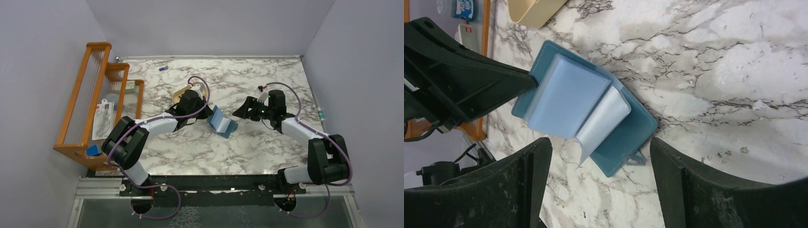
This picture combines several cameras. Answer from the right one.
Tell me the gap between the fingertips and the pale pockets at (566,99).
93 millimetres

Sideways distance, fingertips to the teal cover at (634,128)?
right: 36 millimetres

Still short of the teal cover at (634,128) after the jaws advance 90 millimetres straight ahead?
no

